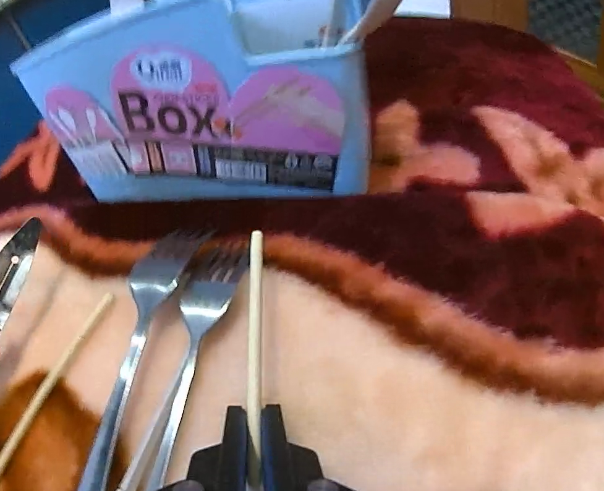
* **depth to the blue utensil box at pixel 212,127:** 6.8 in.
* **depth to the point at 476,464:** 4.0 in.
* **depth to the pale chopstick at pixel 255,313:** 5.6 in.
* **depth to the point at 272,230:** 7.1 in.
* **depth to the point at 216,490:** 2.8 in.
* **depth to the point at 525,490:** 3.6 in.
